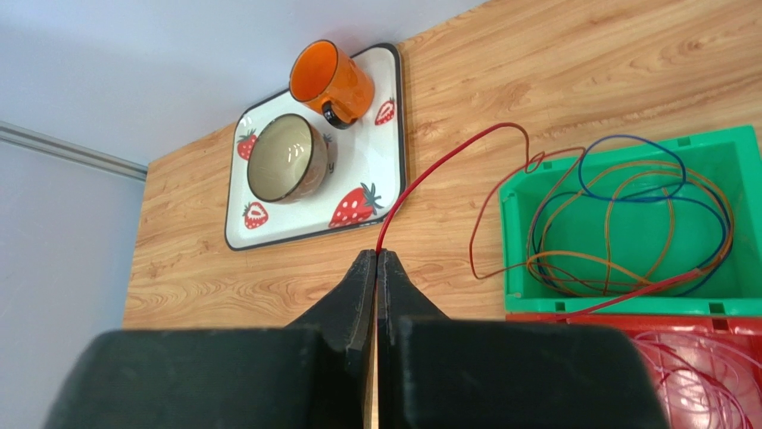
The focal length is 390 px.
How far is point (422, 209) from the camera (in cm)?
46.2
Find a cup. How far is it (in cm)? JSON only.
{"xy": [326, 67], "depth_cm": 52.6}
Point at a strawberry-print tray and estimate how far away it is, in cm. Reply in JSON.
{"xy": [364, 183], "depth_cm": 51.9}
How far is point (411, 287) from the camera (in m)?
0.101
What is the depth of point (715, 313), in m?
0.234
